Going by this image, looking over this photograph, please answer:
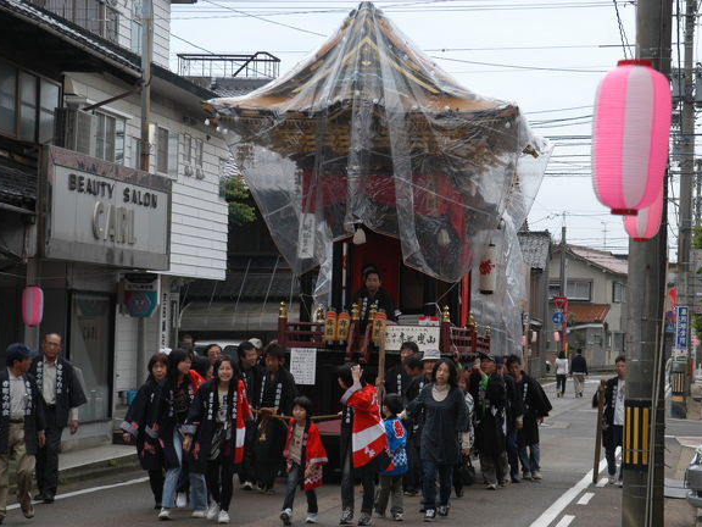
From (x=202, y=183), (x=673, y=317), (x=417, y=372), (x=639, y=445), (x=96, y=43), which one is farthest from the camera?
(x=673, y=317)

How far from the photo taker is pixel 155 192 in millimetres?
20697

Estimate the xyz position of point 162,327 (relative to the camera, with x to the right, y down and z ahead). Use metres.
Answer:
(-4.87, 1.66, 28.90)

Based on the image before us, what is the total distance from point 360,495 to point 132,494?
3.04 metres

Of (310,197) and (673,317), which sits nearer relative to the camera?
(310,197)

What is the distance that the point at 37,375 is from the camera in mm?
13872

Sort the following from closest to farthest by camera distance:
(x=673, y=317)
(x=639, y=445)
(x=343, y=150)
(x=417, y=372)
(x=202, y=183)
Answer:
(x=639, y=445) → (x=417, y=372) → (x=343, y=150) → (x=202, y=183) → (x=673, y=317)

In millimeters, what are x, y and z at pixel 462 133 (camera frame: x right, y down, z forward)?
(1651, -1921, 16483)

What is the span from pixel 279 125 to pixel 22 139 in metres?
4.89

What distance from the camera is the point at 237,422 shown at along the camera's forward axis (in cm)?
1232

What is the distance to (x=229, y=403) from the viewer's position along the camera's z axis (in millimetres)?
12367

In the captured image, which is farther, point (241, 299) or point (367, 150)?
point (241, 299)

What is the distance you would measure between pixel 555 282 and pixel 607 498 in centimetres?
6525

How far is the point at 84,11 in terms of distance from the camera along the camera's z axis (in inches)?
894

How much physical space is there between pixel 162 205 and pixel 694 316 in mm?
26263

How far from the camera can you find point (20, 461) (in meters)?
12.3

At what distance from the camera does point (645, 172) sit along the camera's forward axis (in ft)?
25.2

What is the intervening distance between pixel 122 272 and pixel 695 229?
27.3 m

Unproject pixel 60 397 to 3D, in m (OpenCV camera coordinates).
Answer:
(-3.60, 1.65, 13.85)

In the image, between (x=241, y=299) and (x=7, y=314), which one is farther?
(x=241, y=299)

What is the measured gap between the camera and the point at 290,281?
125 feet

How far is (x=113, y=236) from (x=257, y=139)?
3457 millimetres

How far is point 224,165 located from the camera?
31.9m
